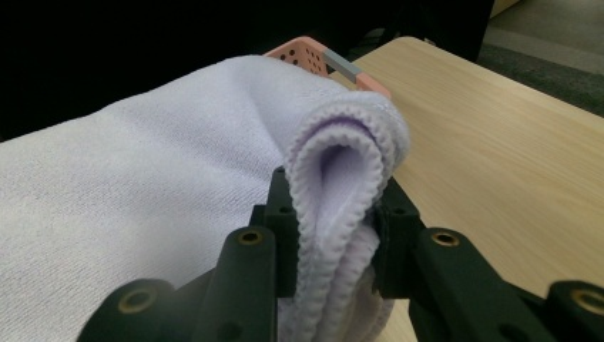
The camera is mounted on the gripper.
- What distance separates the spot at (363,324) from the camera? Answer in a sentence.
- The distance from the camera to the spot at (363,324) is 9.4 cm.
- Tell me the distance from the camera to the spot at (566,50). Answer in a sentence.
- Seen from the camera, the spot at (566,50) lies at a depth of 128.0 cm.
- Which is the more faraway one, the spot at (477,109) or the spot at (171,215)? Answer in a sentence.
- Of the spot at (477,109) and the spot at (171,215), the more remote from the camera is the spot at (477,109).
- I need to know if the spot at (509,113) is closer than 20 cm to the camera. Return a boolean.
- False
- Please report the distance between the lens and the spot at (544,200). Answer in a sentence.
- In this image, the depth of the spot at (544,200) is roughly 27.7 cm.
